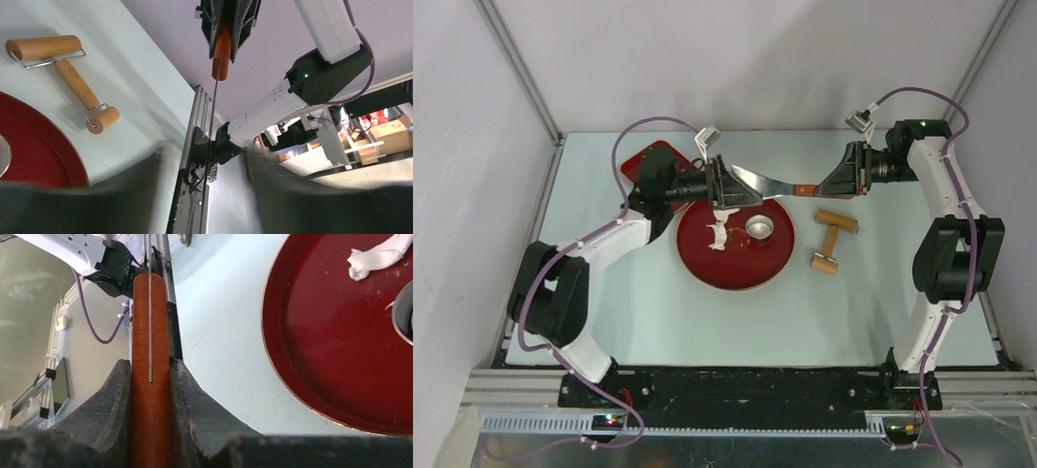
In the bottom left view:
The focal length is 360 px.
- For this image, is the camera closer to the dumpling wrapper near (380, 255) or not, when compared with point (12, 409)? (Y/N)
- Y.
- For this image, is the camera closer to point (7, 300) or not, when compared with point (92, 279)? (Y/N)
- N.
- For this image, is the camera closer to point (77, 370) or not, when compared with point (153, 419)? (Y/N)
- N.
